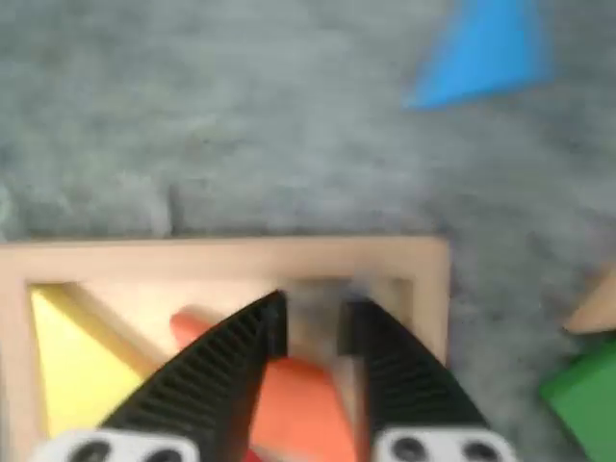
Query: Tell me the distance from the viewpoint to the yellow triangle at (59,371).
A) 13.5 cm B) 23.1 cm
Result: A)
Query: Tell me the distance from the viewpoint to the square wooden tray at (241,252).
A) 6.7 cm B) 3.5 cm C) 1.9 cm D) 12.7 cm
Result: D)
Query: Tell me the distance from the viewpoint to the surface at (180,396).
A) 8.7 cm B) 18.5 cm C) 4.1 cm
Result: A)
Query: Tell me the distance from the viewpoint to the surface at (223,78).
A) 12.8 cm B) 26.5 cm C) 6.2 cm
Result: A)
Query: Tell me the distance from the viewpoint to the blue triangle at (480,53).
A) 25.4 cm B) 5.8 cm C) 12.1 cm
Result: C)
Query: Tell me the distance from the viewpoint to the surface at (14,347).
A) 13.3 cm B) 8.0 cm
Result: A)
